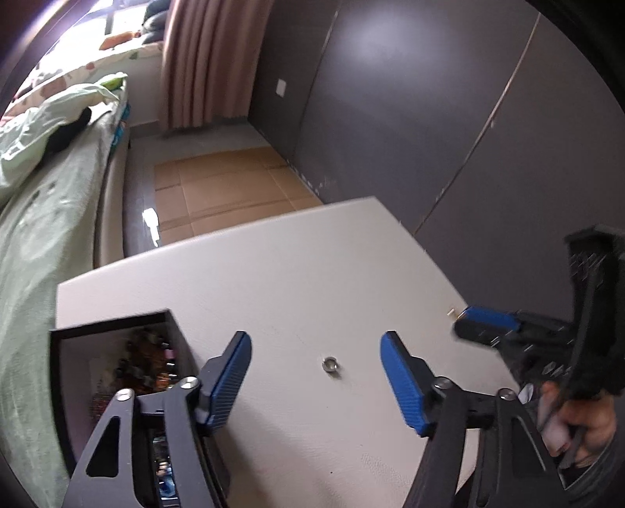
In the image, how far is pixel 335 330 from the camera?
0.207 meters

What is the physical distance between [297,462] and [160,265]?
0.673 feet

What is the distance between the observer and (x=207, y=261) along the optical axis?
0.696 ft

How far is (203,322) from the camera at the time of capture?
0.179m

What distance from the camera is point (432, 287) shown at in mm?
267

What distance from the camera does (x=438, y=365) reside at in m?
0.207

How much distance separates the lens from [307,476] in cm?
12.7

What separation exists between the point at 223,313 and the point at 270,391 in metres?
0.074

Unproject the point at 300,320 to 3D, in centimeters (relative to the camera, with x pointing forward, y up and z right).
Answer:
(20.4, -4.2, -1.2)

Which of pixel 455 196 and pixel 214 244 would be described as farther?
pixel 455 196

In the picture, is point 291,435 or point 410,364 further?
point 291,435

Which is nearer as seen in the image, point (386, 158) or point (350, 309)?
point (350, 309)

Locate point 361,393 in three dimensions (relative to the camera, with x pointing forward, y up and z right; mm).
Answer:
(178, -100, 39)

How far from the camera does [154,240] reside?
0.703 meters

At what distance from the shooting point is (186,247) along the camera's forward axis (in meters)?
0.214

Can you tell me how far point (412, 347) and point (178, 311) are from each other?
218mm

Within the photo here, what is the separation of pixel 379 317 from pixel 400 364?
0.142 m
